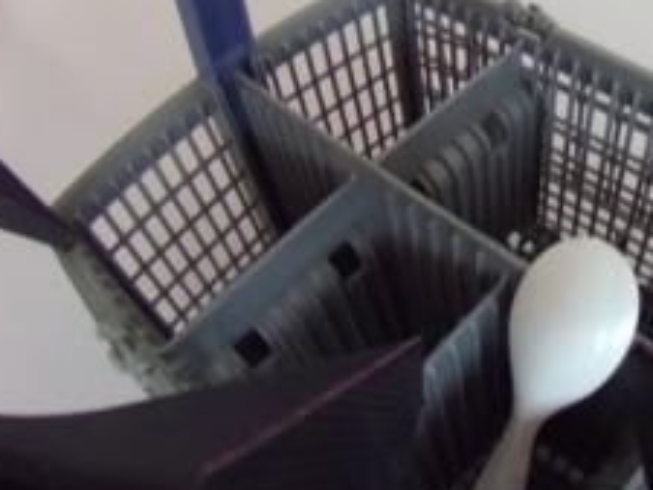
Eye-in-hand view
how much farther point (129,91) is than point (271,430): 33 centimeters
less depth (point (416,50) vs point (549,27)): Point (549,27)
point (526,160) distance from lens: 26 centimeters
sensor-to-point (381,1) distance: 22 centimeters
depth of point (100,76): 42 centimeters
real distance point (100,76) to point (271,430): 40 centimeters
